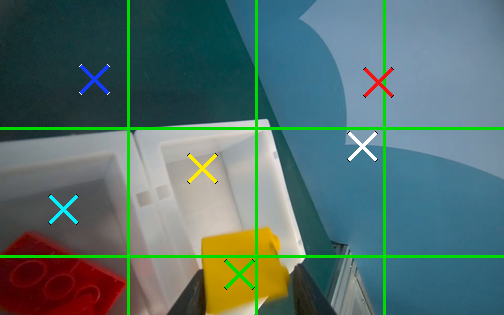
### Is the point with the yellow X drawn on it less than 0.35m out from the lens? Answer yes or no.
Yes

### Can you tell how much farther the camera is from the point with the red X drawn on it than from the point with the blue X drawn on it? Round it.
0.11m

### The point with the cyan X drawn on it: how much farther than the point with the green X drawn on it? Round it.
0.04m

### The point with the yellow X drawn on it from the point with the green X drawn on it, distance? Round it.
0.13m

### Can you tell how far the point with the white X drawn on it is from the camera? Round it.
0.31m

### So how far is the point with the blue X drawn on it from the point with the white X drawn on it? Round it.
0.37m

